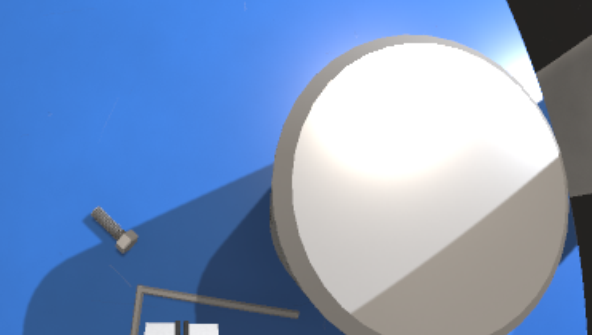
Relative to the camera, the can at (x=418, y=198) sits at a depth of 0.096 metres.
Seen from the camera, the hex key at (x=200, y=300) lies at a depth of 0.192 metres.
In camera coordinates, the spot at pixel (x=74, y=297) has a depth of 0.191 metres.
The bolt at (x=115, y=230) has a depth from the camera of 0.191 metres.
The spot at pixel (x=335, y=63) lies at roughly 0.103 metres from the camera.
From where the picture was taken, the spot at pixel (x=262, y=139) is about 0.209 metres away.
